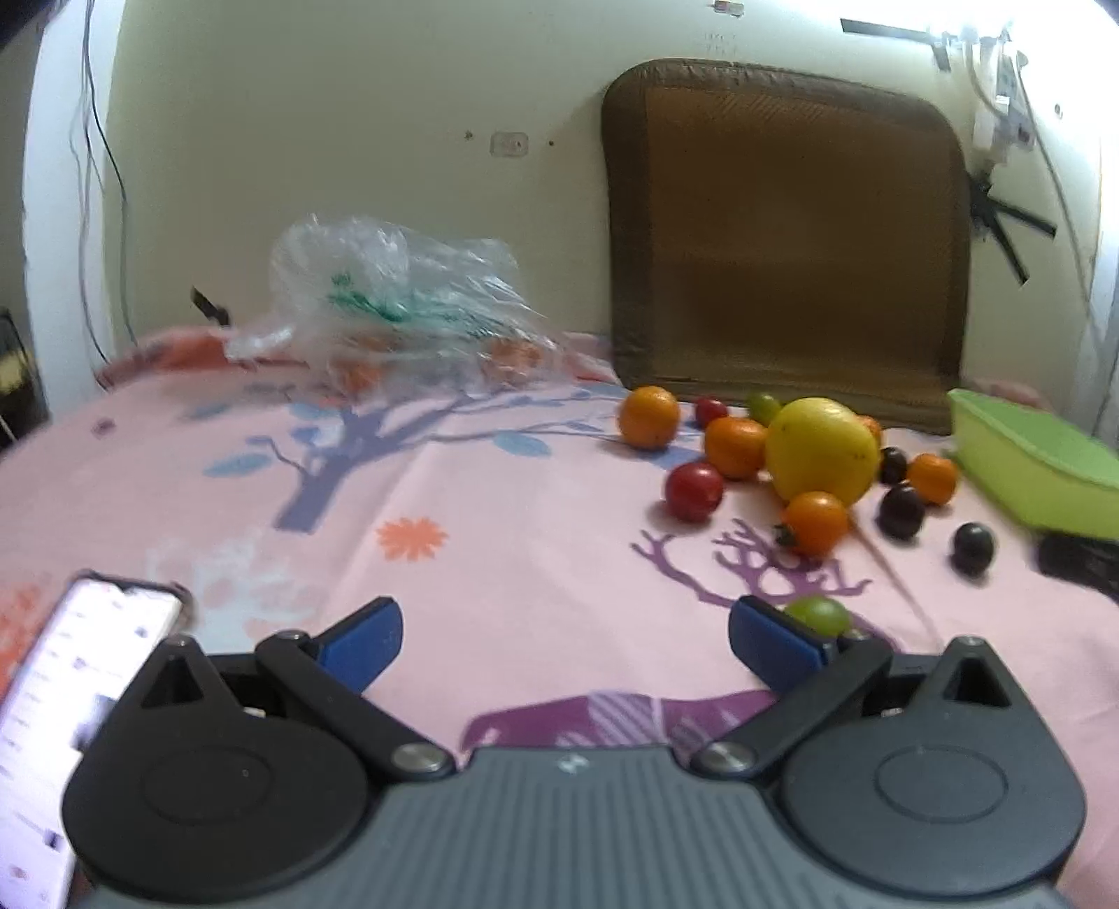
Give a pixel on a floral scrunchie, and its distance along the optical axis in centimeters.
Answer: I don't see a floral scrunchie.
Tell me if the red tomato at x=694, y=491 is wider than 7 centimetres. True or false?
Answer: false
Where in the image do you see the big yellow fruit, and how far from the camera (in centimeters)?
Answer: x=822, y=451, 23.1 centimetres
Where in the image can you see a brown cushion?
Answer: x=782, y=237
